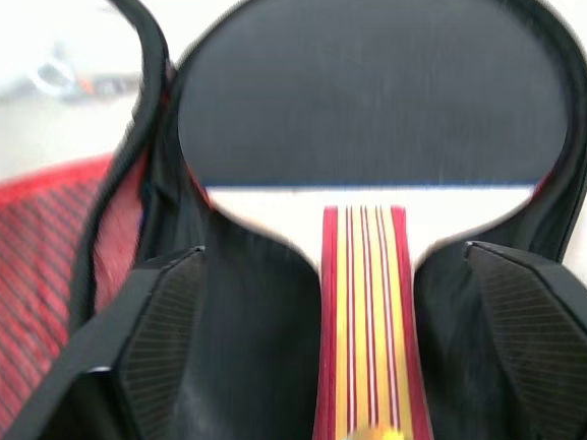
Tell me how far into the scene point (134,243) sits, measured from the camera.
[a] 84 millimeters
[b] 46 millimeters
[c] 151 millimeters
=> [c]
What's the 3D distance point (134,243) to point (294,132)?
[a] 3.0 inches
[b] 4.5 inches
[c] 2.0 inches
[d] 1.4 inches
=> [a]
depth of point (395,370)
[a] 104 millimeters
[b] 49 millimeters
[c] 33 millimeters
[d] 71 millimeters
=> [a]
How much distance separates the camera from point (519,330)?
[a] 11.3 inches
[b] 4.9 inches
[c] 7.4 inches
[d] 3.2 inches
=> [d]
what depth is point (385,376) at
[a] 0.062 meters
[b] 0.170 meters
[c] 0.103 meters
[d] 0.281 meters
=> [c]
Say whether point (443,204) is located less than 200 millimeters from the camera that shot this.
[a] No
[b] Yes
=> [b]
